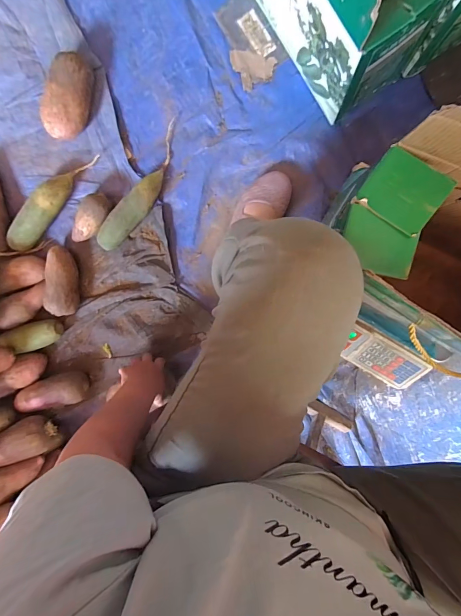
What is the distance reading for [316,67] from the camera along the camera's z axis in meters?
0.546

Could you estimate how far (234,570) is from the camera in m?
0.195

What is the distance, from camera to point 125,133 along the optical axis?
68.4 centimetres

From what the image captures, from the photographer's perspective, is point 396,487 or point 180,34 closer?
point 396,487

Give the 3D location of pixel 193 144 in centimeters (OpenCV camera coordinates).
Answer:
(-7.5, -32.7, 67.4)

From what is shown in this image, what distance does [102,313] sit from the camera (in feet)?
2.408

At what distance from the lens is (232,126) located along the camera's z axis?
26.26 inches

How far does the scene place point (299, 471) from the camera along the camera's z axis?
37.4 centimetres

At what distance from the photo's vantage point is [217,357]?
28.8cm

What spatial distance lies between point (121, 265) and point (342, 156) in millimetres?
503

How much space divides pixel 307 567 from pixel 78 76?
2.590 feet

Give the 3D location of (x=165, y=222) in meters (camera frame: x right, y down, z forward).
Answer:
(-0.137, -0.181, 0.708)

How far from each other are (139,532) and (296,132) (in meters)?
0.684

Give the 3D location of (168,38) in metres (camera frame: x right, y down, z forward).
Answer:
(-0.121, -0.522, 0.649)

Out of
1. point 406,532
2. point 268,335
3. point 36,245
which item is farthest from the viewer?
point 36,245

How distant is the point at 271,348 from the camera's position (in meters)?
0.251

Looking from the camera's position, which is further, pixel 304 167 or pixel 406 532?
pixel 304 167

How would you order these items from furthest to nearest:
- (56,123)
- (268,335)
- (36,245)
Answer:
1. (36,245)
2. (56,123)
3. (268,335)

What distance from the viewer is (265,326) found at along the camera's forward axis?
249 millimetres

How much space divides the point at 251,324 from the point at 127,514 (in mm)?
148

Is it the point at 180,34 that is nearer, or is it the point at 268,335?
the point at 268,335

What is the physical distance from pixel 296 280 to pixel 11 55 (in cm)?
79.9

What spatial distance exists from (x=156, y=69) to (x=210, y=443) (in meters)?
0.700
